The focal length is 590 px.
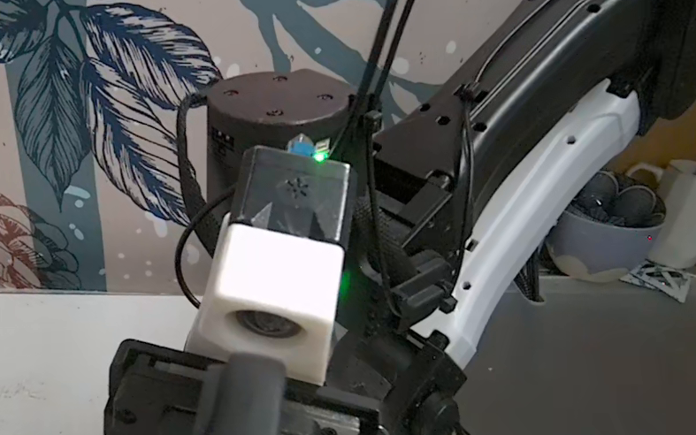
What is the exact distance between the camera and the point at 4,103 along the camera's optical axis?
0.582 meters

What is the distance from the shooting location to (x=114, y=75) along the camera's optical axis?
599 millimetres

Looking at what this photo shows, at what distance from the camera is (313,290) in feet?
0.477

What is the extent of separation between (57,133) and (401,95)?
1.220 ft

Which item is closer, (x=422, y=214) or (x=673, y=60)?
(x=422, y=214)

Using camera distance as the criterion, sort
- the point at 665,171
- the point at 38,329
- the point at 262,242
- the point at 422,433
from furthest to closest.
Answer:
the point at 665,171 > the point at 38,329 > the point at 422,433 > the point at 262,242

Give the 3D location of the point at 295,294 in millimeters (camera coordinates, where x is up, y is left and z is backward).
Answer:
(-17, 13, -144)

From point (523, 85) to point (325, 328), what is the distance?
0.838ft

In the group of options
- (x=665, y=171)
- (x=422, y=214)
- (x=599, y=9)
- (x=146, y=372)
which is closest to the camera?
(x=146, y=372)

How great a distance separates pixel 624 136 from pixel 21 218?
1.917 ft

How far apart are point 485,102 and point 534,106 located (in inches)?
1.01

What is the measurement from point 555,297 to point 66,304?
22.58 inches

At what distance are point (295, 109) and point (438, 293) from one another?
0.420 ft

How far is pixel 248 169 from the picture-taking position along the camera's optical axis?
6.23 inches

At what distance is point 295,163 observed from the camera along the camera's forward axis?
162 millimetres

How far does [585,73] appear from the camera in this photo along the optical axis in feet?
1.273

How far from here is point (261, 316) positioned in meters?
0.152

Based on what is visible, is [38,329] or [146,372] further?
[38,329]

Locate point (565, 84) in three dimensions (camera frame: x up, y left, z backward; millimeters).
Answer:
(63, -110, -381)

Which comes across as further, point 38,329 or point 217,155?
point 38,329

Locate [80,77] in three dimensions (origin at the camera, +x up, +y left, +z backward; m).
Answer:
(0.137, 0.274, -0.591)

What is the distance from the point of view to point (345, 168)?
0.540 feet

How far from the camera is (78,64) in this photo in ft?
1.915
